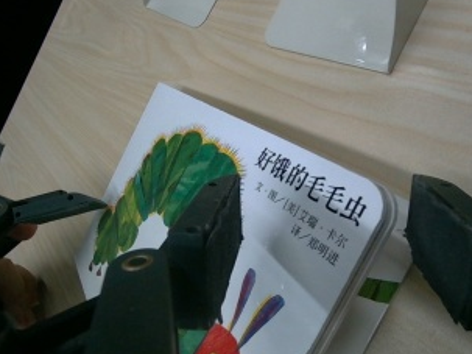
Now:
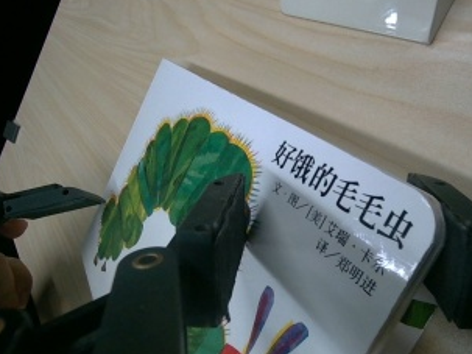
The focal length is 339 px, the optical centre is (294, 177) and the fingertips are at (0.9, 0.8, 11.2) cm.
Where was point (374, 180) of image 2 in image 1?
[337, 174]
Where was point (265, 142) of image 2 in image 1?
[249, 150]
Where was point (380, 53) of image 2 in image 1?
[350, 81]
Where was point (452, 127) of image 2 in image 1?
[408, 139]
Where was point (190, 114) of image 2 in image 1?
[184, 130]
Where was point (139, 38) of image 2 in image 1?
[133, 63]
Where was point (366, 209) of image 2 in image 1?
[331, 198]
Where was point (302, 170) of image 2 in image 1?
[280, 171]
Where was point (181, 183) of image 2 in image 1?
[175, 189]
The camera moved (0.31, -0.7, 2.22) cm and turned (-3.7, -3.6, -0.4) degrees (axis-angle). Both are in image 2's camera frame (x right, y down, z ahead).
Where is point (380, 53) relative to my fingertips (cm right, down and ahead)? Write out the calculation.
Same point in image 1: (350, 81)
Lens distortion: small
Without the rotation = (350, 81) rotated by (3.7, 3.6, 0.4) degrees = (374, 56)
Disparity in x = 374 - 380 = -6 px, too small to triangulate
Depth: about 13.0 cm
Right of the camera = (x - centre x) * depth / focal length = (380 - 294) * 13.0 / 339 = 3.3 cm
Down from the camera = (y - centre y) * depth / focal length = (53 - 177) * 13.0 / 339 = -4.8 cm
From the fingertips = (right, down, depth) - fingertips = (3.3, -4.8, 13.0) - (0.9, 0.8, 11.2) = (2.4, -5.6, 1.8) cm
Is that point where the fingertips would close? no
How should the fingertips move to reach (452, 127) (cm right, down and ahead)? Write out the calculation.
Same point in image 1: (408, 139)
Lens distortion: small
Without the rotation = (408, 139) rotated by (3.7, 3.6, 0.4) degrees = (434, 116)
Disparity in x = 434 - 452 = -18 px
Pixels from centre = 434 - 294 = 140 px
Depth = (focal length * move right - pixels from centre * move ahead) / disparity = (339 * 0.31 - 140 * 2.22) / (-18) = (105.09 - 310.8) / (-18) = -205.71 / (-18) = 11.4 cm
Right of the camera = (x - centre x) * depth / focal length = (452 - 294) * 11.4 / 339 = 5.3 cm
Down from the camera = (y - centre y) * depth / focal length = (127 - 177) * 11.4 / 339 = -1.7 cm
From the fingertips = (right, down, depth) - fingertips = (5.3, -1.7, 11.4) - (0.9, 0.8, 11.2) = (4.4, -2.5, 0.2) cm
Is that point where the fingertips would close? no
